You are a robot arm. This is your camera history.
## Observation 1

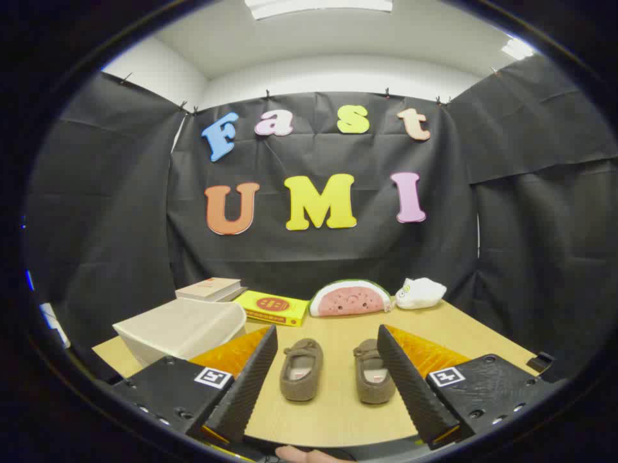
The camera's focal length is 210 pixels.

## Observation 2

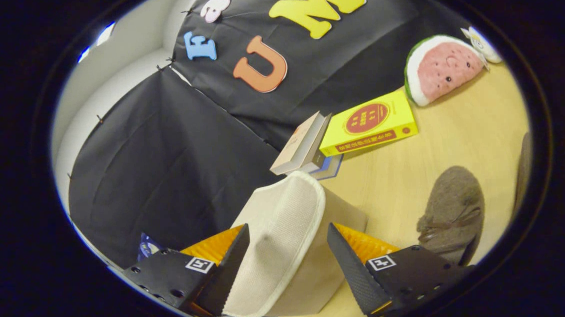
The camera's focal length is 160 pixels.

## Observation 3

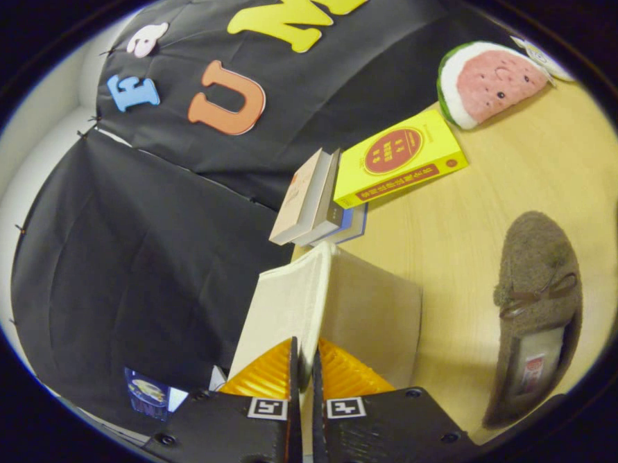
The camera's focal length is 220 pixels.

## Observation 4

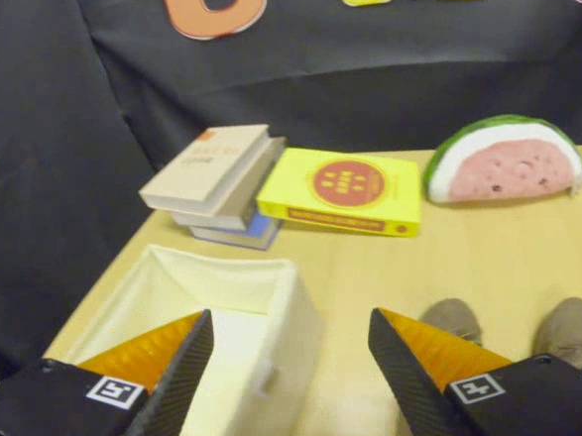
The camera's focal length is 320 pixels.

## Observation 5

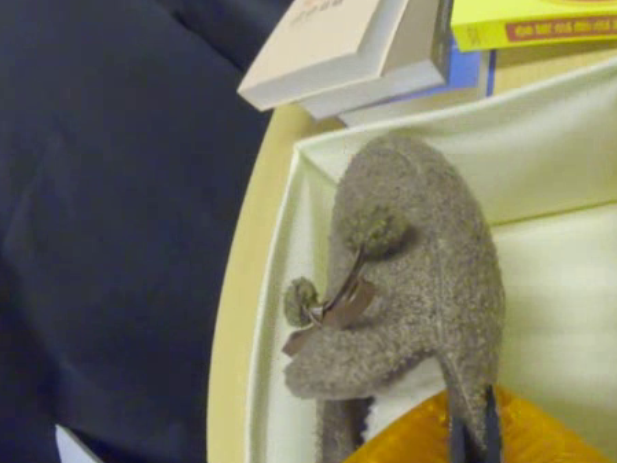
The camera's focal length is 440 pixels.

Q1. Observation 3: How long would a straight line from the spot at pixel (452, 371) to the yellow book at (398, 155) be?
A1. 15.8 inches

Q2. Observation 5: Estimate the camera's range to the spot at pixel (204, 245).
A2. 35.8 inches

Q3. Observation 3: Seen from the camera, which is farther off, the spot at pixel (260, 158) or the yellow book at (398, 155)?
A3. the spot at pixel (260, 158)

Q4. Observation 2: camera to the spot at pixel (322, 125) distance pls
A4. 21.9 inches

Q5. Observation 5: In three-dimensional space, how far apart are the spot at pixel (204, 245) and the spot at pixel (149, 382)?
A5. 13.7 inches

